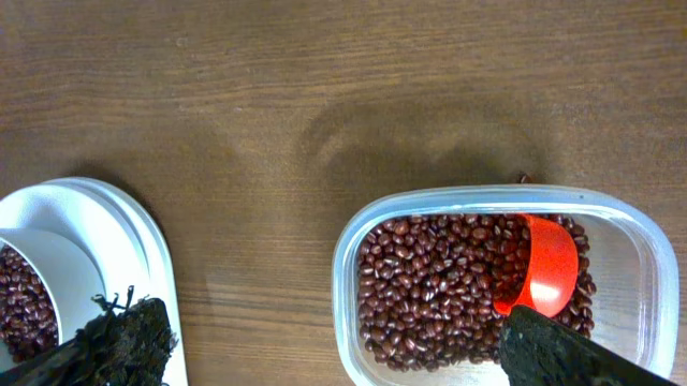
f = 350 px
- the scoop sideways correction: Right 4.0 inches.
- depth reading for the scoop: 6.9 inches.
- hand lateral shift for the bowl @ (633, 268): Right 6.0 inches.
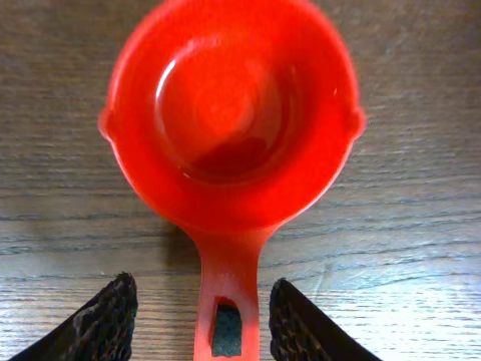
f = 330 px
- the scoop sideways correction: Right 0.3 inches.
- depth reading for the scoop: 4.0 inches.
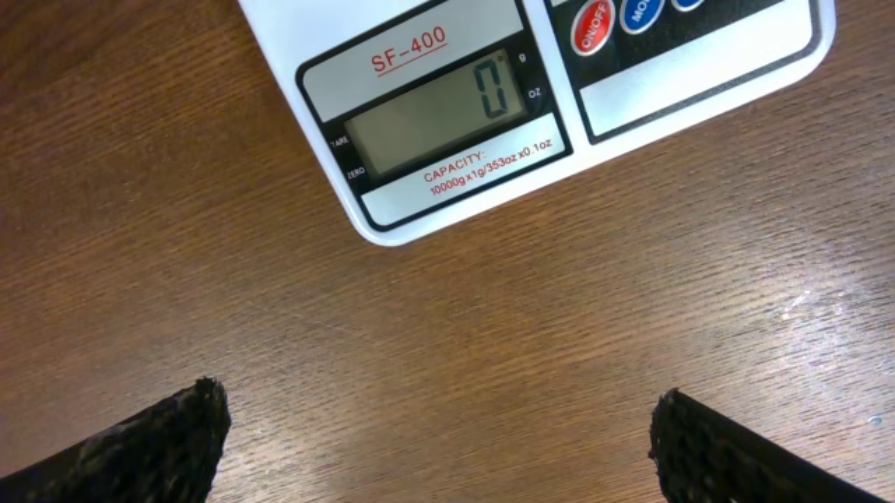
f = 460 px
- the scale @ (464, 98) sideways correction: Right 0.2 inches.
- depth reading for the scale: 5.3 inches.
